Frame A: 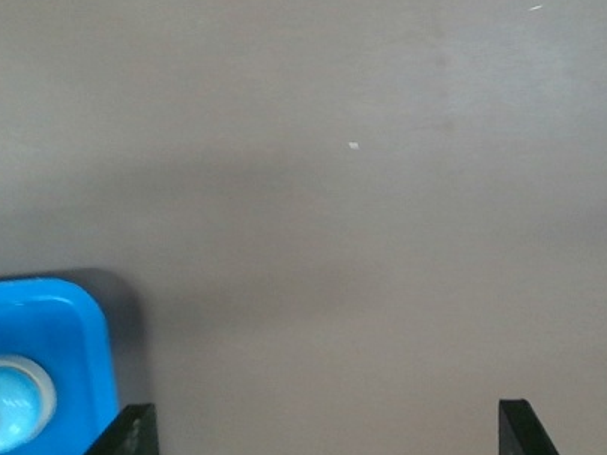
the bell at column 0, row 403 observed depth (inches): 16
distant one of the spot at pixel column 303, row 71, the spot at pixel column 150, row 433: spot at pixel column 303, row 71
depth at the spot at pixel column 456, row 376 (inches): 18
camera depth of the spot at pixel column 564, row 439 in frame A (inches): 18
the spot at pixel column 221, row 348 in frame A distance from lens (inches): 18
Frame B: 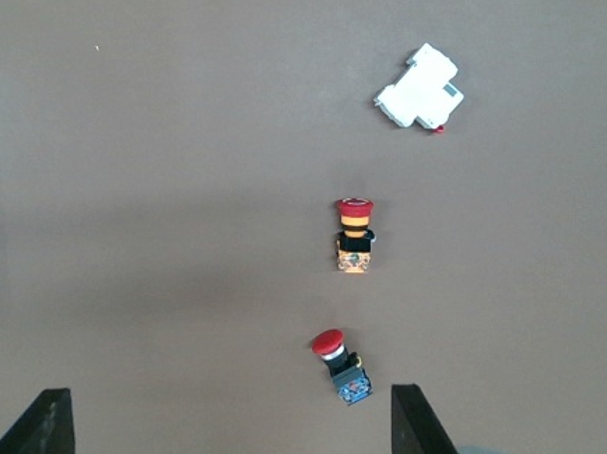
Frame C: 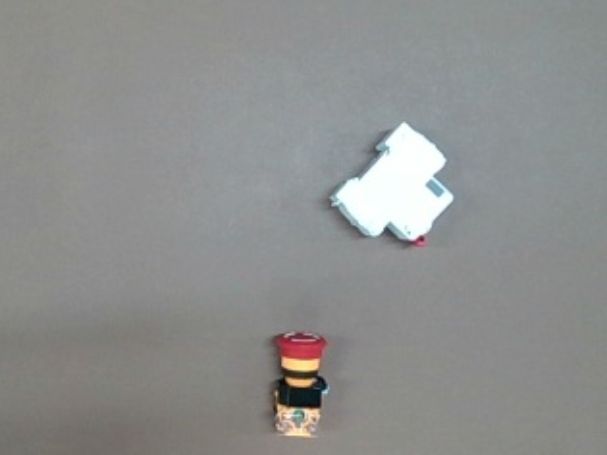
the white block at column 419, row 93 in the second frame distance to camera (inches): 22
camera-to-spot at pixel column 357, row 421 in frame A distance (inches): 18
